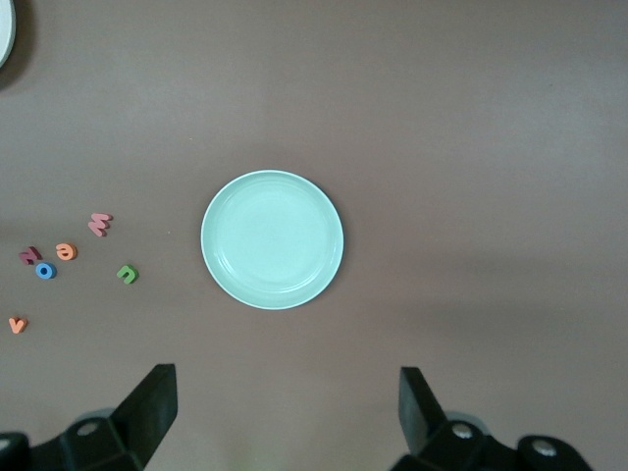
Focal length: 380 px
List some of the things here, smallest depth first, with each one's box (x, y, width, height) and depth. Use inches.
1. turquoise plate: [201, 171, 142, 138], 21.5 in
2. orange letter: [56, 243, 22, 18], 22.2 in
3. orange letter: [9, 317, 19, 17], 23.3 in

